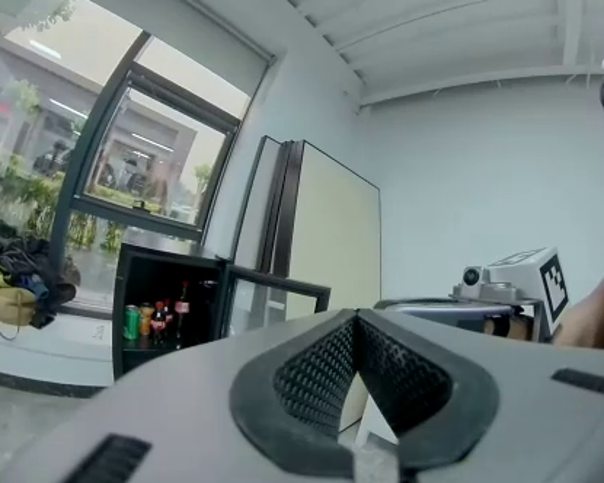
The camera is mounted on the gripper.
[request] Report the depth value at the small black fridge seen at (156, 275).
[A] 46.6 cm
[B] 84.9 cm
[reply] [B]
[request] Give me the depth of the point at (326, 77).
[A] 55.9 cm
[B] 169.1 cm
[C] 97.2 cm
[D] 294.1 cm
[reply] [B]
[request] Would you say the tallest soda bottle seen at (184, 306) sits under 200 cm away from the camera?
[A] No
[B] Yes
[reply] [B]
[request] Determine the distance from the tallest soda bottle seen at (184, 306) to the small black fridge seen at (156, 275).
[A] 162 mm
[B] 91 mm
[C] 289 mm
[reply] [A]
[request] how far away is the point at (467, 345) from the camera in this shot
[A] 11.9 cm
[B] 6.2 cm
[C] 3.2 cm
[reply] [B]
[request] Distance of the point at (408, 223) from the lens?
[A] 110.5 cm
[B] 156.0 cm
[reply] [B]
